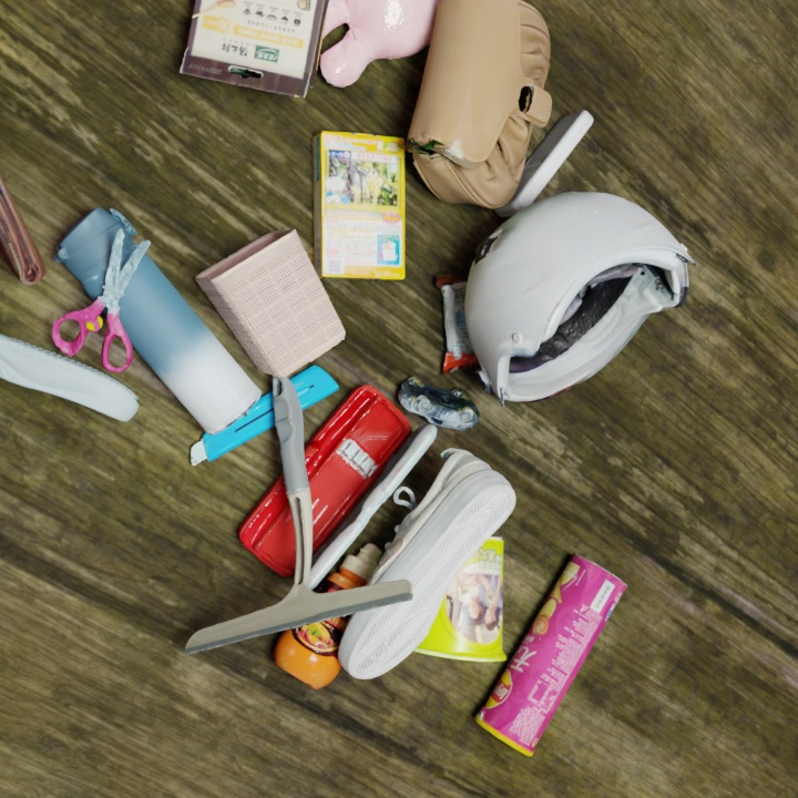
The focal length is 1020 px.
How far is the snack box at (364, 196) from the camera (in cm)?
99.5
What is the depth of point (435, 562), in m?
0.924
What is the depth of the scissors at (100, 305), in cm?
86.5
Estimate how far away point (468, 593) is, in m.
0.981
